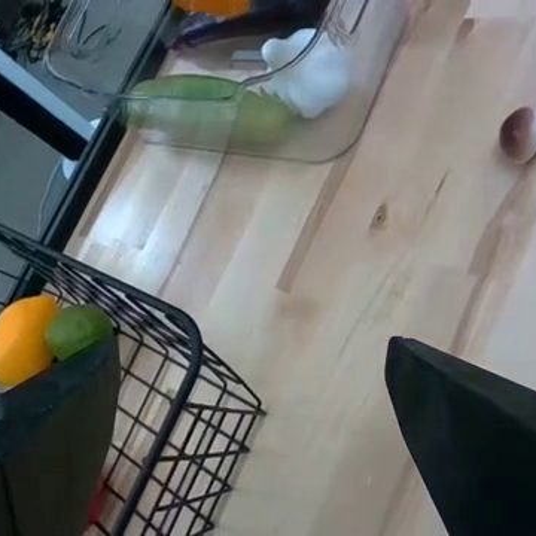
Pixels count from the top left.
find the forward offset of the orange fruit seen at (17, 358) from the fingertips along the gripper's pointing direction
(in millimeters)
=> approximately 236 mm
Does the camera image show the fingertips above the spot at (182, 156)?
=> no
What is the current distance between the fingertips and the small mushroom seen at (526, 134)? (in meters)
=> approximately 0.238 m
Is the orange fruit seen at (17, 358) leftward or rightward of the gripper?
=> left
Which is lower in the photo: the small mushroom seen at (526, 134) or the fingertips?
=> the fingertips
